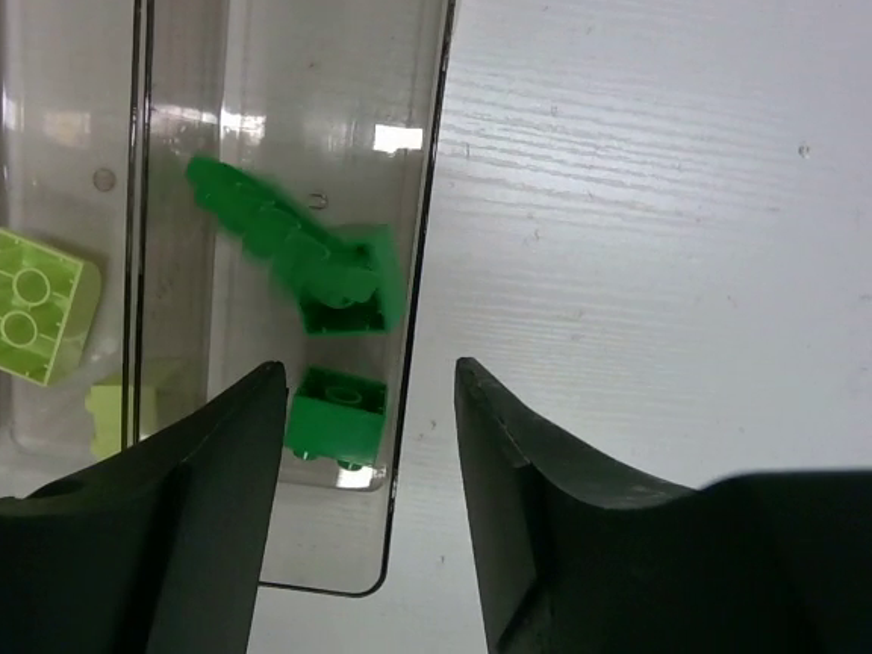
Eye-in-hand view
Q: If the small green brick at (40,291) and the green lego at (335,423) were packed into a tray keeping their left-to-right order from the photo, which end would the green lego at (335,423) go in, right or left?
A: right
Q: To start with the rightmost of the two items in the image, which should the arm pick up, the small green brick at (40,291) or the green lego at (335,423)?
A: the green lego
